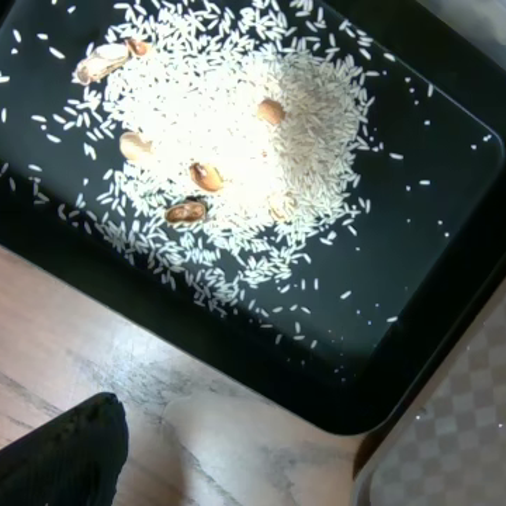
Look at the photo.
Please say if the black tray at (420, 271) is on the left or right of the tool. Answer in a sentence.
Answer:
To line up with the black tray at (420, 271), the gripper must shift right.
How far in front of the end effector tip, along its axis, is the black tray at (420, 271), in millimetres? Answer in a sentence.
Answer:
Along the gripper's pointing direction, the black tray at (420, 271) lies ahead of the fingertips by 154 millimetres.
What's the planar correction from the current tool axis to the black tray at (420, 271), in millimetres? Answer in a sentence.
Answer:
To center the black tray at (420, 271) on the tool axis, the gripper moves 59 millimetres to the right and 49 millimetres down.
